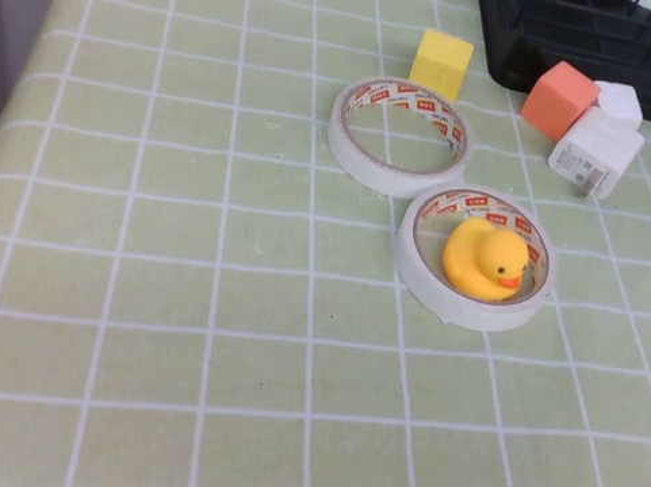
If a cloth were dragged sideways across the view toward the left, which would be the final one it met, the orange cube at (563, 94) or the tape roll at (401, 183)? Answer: the tape roll
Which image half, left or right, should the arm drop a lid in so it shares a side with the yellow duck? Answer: right
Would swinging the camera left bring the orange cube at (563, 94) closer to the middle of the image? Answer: no
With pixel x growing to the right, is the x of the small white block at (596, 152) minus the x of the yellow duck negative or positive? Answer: positive
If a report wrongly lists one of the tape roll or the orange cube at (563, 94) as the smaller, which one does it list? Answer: the tape roll
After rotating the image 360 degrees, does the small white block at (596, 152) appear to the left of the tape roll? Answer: no
